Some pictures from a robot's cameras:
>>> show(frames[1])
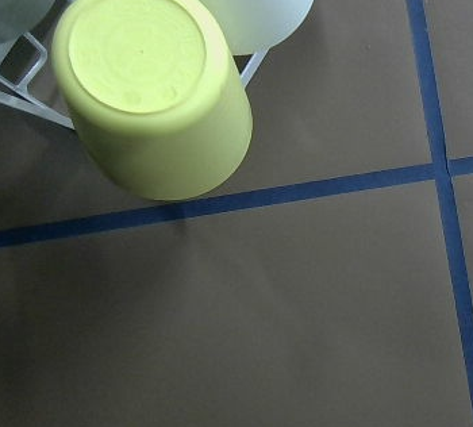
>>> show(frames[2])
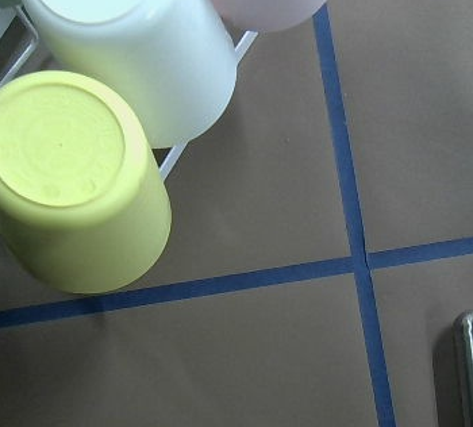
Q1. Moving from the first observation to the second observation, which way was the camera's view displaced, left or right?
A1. right

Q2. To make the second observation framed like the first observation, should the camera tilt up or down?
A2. down

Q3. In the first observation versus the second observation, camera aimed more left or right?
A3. left

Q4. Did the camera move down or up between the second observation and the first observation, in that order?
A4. down

